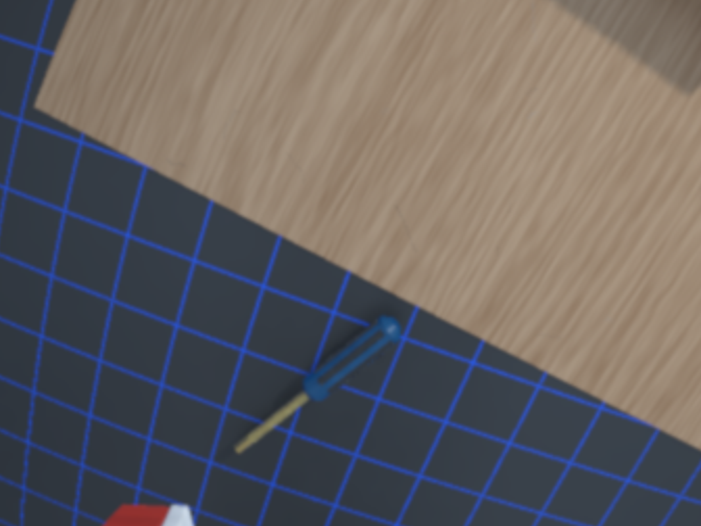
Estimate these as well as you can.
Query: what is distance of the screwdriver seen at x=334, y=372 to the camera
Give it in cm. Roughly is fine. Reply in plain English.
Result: The estimated depth of the screwdriver seen at x=334, y=372 from the camera is 31 centimetres.
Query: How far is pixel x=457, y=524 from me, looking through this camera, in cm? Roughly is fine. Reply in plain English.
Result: Pixel x=457, y=524 is at a depth of 35 centimetres.
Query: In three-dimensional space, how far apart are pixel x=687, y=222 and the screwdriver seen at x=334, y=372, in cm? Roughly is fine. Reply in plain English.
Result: A straight line from pixel x=687, y=222 to the screwdriver seen at x=334, y=372 would be 17 centimetres long.
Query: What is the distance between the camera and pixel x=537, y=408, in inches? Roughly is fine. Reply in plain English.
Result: Relative to the camera, pixel x=537, y=408 sits at a depth of 13 inches.
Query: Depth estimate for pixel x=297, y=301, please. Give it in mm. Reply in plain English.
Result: Pixel x=297, y=301 has a depth from the camera of 321 millimetres.
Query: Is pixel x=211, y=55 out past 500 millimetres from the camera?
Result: no
